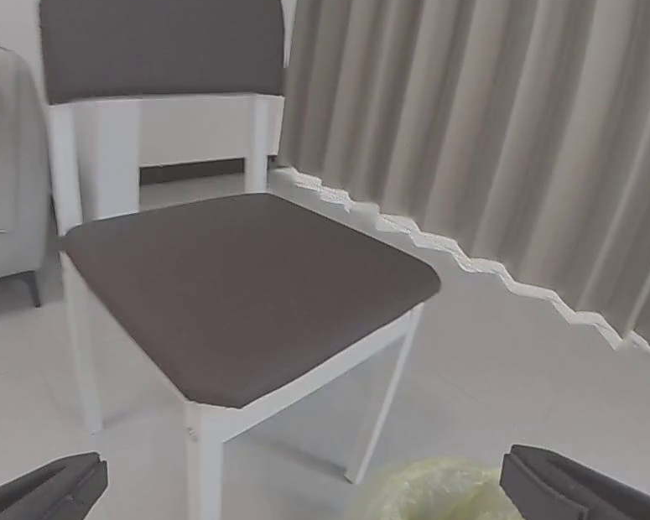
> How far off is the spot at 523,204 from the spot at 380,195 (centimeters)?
Around 68.8 cm.
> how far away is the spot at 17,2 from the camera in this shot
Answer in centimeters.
Close to 103.0 cm.
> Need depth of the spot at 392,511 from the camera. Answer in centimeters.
Close to 47.2 cm.
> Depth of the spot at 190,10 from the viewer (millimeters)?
It's about 551 mm away.
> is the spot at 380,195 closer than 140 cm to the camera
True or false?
False
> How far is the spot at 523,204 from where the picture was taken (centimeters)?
Estimated at 159.8 cm.
